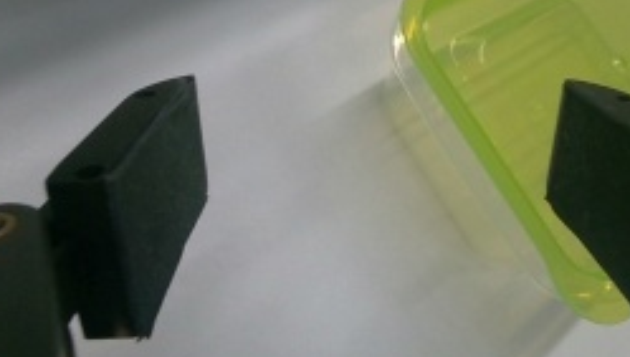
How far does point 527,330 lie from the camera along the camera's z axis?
19.3 cm

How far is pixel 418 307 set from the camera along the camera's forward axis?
18.4 centimetres

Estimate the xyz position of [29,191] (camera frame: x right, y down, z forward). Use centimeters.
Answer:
(-8.1, 0.3, 16.0)

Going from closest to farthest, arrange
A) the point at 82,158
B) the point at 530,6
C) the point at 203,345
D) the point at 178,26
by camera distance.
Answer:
the point at 82,158
the point at 203,345
the point at 178,26
the point at 530,6

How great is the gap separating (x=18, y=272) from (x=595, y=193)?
0.09 m

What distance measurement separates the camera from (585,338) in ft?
0.65

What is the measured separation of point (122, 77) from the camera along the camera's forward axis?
0.18 m

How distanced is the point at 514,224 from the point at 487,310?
52 millimetres

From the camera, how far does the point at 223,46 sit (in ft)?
0.62

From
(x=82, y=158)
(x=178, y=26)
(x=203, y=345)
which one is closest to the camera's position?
(x=82, y=158)

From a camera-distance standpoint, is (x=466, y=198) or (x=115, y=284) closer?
(x=115, y=284)

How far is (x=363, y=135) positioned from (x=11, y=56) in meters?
0.12

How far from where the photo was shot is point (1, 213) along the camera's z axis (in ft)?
0.25

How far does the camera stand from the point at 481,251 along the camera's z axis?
197mm

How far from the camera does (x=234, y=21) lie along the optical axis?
0.635 feet

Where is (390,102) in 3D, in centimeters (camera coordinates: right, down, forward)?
(2.9, -2.9, 20.3)

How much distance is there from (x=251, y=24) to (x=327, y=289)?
0.315 feet

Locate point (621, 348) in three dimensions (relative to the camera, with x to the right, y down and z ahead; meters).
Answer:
(0.113, 0.062, 0.202)

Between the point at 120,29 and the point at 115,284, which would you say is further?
the point at 120,29

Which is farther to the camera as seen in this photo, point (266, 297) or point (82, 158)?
point (266, 297)

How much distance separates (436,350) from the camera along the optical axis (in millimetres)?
181

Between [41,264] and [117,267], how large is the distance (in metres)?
0.01

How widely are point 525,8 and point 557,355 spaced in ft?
0.47
